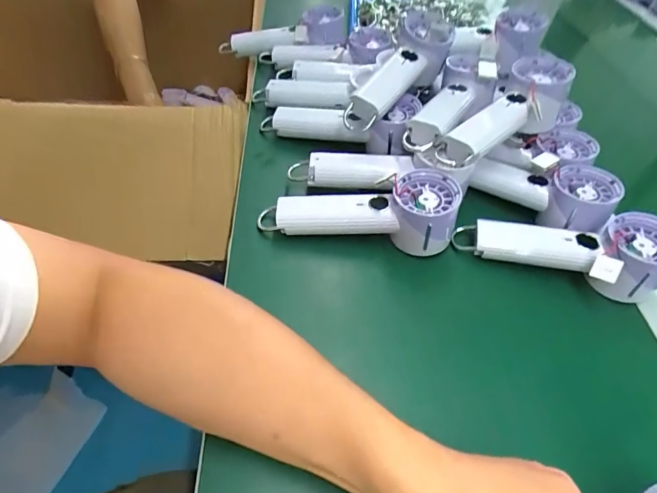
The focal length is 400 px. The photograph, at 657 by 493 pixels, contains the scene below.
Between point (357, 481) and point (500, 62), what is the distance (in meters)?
0.513

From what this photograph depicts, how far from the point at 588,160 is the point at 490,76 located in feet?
0.462

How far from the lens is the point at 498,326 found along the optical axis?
1.432 ft

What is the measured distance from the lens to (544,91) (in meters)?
0.408

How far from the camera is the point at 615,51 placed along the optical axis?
96.3 cm

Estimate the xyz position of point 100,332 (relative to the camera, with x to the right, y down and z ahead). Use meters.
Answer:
(-0.163, 0.061, 0.287)

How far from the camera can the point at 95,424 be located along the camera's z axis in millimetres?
997

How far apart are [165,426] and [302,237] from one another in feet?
2.832

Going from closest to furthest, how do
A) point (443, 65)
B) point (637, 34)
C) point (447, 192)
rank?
point (447, 192) → point (443, 65) → point (637, 34)

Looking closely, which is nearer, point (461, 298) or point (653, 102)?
point (461, 298)

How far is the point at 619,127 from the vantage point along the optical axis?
0.994 m

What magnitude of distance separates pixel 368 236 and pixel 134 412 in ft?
3.014

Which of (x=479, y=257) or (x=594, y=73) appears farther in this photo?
(x=594, y=73)

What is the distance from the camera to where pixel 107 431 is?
1.001 metres

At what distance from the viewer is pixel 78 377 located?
3.248 feet

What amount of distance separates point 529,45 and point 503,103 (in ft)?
0.564

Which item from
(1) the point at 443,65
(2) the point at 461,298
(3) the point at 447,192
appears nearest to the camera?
(3) the point at 447,192

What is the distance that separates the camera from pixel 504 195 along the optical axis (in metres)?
0.449

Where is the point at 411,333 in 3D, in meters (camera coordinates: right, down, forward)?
(0.096, 0.101, 0.465)

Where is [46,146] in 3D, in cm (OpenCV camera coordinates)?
(-42.4, -15.0, 60.3)

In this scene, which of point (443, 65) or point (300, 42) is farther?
point (300, 42)

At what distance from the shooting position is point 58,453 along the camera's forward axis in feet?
3.186

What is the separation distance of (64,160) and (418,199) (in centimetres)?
55.4
